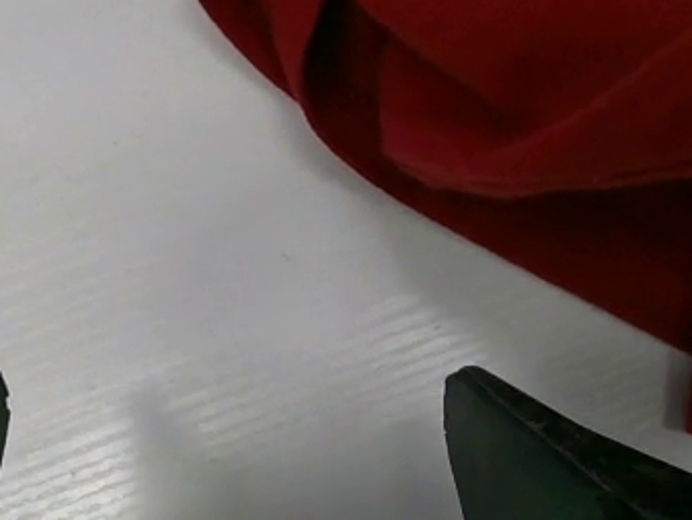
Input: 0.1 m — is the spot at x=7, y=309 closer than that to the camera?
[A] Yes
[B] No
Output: B
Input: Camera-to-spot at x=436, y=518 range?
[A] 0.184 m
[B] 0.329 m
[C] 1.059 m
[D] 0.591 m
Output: A
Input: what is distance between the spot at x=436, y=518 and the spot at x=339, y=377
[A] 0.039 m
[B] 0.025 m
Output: A
